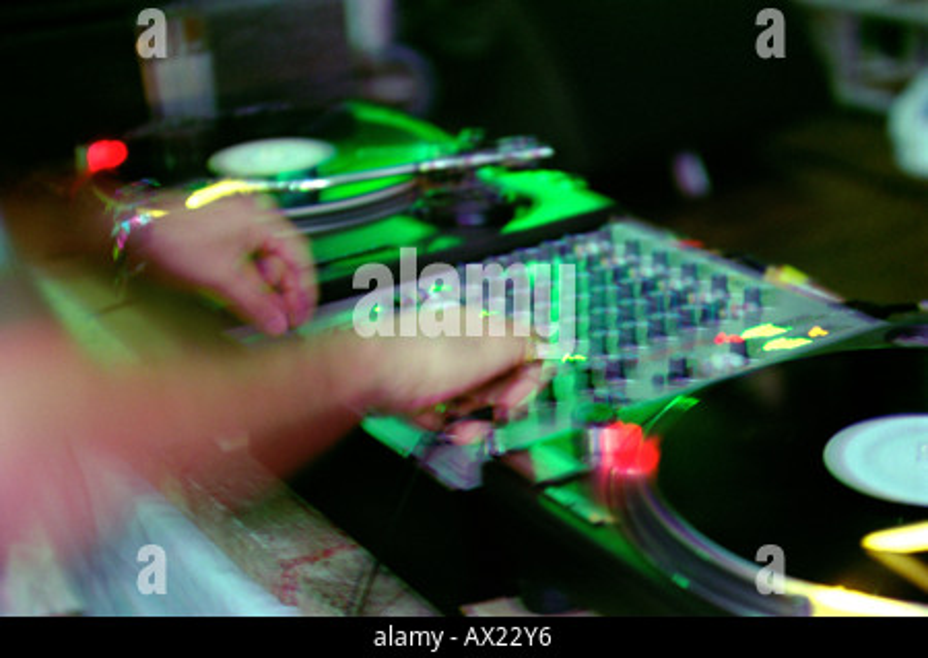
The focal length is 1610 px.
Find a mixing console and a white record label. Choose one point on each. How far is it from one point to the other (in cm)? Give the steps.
Mixing console: at (621, 331), depth ≈ 109.8 cm
White record label: at (271, 157), depth ≈ 137.0 cm
Offset in the image plane ≈ 31.0 cm
Depth offset = 137.0 − 109.8 = 27.2 cm
Distance = √(offset in the image plane² + depth offset²) = √(31.0² + 27.2²) = 41.2 cm
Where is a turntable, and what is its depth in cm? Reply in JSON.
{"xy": [372, 182], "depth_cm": 132.0}
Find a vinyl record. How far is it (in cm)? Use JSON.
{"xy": [300, 128], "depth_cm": 145.7}
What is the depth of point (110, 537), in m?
1.113
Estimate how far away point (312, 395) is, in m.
1.082
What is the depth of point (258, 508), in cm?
111.4
